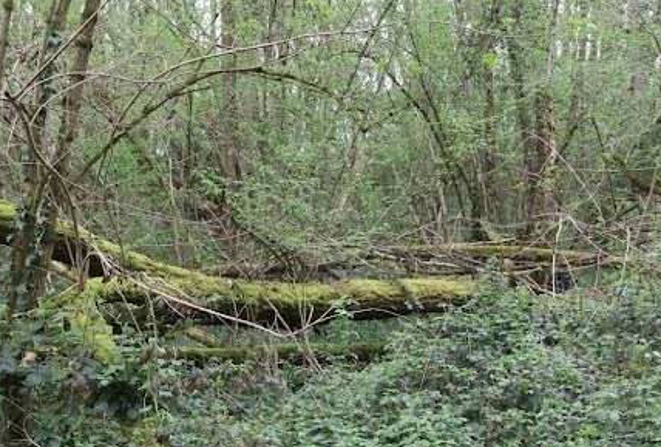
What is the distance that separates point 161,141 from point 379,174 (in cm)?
303

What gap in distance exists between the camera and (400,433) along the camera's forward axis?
3.91m

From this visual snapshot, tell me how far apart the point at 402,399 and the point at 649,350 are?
1648 millimetres

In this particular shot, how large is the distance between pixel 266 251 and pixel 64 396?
2.74 meters

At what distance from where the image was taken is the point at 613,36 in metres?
7.42

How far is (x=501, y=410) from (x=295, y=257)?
254 centimetres

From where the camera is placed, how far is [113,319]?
14.3ft

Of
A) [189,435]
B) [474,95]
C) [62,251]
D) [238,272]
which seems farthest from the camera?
[474,95]

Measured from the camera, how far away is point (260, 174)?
23.4 feet

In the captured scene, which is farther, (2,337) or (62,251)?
(62,251)

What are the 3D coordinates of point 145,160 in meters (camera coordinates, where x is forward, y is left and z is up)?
(6.29, 1.77, 0.60)

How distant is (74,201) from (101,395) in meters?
1.17

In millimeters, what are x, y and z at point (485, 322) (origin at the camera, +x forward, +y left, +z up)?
(5198, -1208, -783)

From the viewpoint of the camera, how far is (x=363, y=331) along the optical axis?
21.9ft

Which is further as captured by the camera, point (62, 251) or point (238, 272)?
point (238, 272)

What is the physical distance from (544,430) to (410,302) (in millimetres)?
2399

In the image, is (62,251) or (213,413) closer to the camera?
(213,413)

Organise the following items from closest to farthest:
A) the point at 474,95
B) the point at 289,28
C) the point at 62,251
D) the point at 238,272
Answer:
the point at 62,251, the point at 238,272, the point at 289,28, the point at 474,95

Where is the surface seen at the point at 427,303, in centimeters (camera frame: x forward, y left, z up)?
(614, -89, -76)

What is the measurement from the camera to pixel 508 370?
14.6 feet

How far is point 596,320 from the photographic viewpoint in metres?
5.00

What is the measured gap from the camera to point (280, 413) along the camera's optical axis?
14.0ft

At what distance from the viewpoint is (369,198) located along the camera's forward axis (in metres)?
7.79
